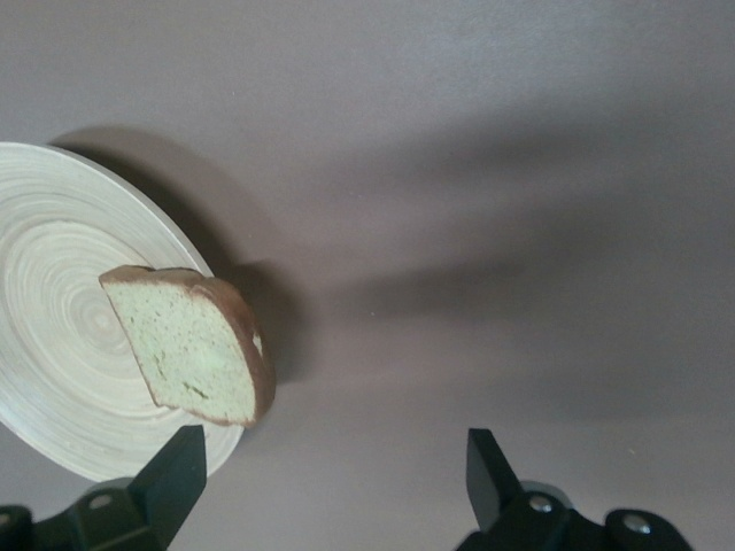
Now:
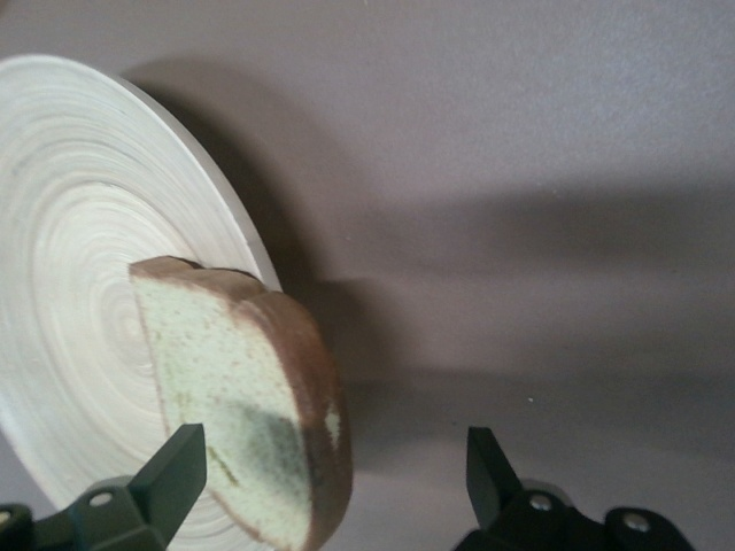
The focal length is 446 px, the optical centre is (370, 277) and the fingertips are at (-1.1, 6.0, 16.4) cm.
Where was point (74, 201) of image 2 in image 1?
[36, 236]
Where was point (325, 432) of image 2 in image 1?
[254, 347]
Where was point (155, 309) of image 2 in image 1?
[127, 302]
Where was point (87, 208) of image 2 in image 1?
[49, 239]
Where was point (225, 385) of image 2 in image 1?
[190, 337]
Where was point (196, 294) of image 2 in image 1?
[161, 286]
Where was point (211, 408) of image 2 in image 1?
[182, 355]
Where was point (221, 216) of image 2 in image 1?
[163, 234]
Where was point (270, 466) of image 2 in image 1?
[226, 376]
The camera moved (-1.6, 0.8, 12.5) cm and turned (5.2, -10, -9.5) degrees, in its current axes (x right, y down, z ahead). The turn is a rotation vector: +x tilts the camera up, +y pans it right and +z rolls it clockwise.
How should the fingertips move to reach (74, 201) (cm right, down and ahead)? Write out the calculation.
Same point in image 1: (36, 236)
Lens distortion: small
Corrected for the turn = (36, 236) rotated by (-5.2, 10, 9.5) degrees = (153, 236)
Shift in x = 153 - 74 = 79 px
Pixels from centre = 153 - 370 = -217 px
Depth = (focal length * move right - pixels from centre * move ahead) / shift = (446 * (-1.6) - (-217) * 12.5) / 79 = (-713.6 - (-2712.5)) / 79 = 1998.9 / 79 = 25.3 cm
Right of the camera ~ -17.0 cm
Down from the camera ~ -4.4 cm
From the fingertips = (right, down, depth) - fingertips = (-17.0, -4.4, 25.3) - (-1.1, 6.0, 16.4) = (-15.9, -10.4, 8.9) cm
Between the fingers? no
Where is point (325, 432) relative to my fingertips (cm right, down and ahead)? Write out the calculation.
Same point in image 1: (254, 347)
Lens distortion: small
Corrected for the turn = (254, 347) rotated by (-5.2, 10, 9.5) degrees = (320, 373)
Shift in y = 373 - 432 = -59 px
Pixels from centre = 373 - 277 = 96 px
Depth = (focal length * move down - pixels from centre * move ahead) / shift = (446 * 0.8 - 96 * 12.5) / (-59) = (356.8 - 1200) / (-59) = -843.2 / (-59) = 14.3 cm
Right of the camera = (x - centre x) * depth / focal length = (325 - 370) * 14.3 / 446 = -1.4 cm
Down from the camera = (y - centre y) * depth / focal length = (432 - 277) * 14.3 / 446 = 5.0 cm
From the fingertips = (right, down, depth) - fingertips = (-1.4, 5.0, 14.3) - (-1.1, 6.0, 16.4) = (-0.3, -1.0, -2.1) cm
Between the fingers? maybe
